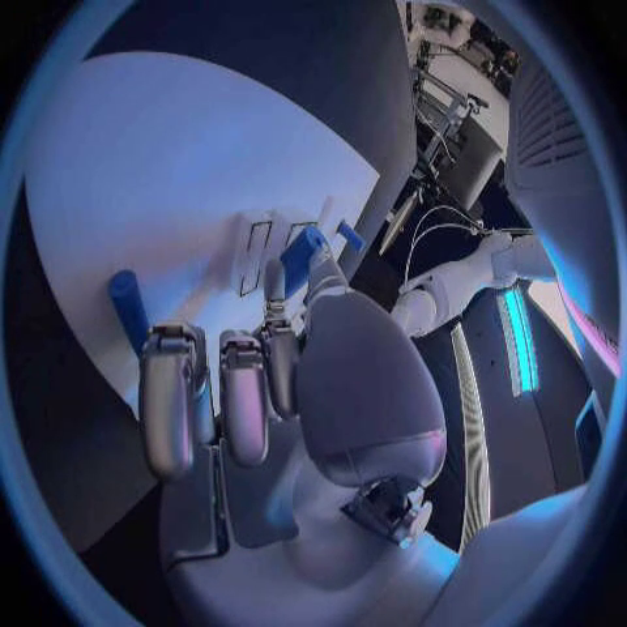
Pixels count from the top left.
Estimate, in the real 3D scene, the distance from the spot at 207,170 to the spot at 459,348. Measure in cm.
The distance is about 355.2 centimetres.
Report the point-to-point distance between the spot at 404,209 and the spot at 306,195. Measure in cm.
Straight line: 175.9 centimetres.
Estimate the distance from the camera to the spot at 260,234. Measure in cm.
Estimated at 11.4 centimetres.
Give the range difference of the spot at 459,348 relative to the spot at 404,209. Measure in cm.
by 90.6 centimetres
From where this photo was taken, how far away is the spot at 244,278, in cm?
13.2 centimetres or so.
